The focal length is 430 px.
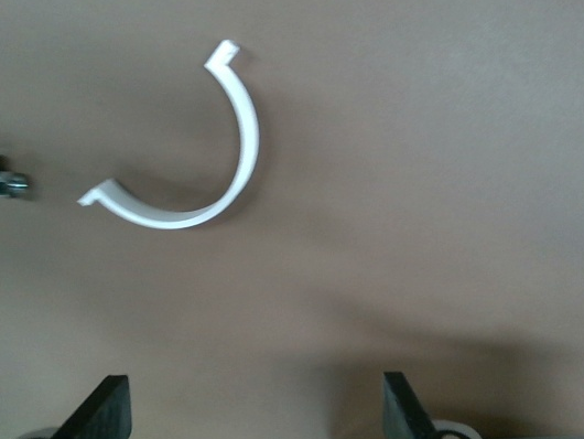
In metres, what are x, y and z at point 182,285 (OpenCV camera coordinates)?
(-0.109, 0.065, 0.421)

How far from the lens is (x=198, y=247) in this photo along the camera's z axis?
406 mm

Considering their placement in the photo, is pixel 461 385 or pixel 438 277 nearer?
pixel 438 277

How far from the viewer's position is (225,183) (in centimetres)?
38.2

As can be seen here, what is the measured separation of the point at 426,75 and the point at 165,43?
0.212 metres

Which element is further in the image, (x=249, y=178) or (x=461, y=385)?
(x=461, y=385)

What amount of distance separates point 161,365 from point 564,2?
48.5cm

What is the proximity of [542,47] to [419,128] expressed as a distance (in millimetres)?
104

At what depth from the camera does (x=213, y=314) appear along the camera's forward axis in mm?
429

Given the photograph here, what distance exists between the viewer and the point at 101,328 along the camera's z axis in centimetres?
44.9

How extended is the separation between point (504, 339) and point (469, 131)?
0.657ft

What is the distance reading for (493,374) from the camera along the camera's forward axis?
417mm

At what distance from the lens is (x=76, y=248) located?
1.379 feet

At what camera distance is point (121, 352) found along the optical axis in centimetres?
45.7

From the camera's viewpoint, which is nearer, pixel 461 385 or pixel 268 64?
pixel 268 64

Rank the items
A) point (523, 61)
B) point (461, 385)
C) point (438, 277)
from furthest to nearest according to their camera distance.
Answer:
point (461, 385) > point (438, 277) > point (523, 61)

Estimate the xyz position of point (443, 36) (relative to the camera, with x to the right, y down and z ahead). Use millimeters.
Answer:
(115, -139, 326)

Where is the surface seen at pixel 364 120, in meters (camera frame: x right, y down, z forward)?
(0.059, -0.081, 0.352)

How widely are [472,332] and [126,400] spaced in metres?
0.346

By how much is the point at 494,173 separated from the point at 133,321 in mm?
373

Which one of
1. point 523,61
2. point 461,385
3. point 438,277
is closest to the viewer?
point 523,61

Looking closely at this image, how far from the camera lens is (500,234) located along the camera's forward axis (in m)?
0.371

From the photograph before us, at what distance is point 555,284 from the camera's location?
380mm
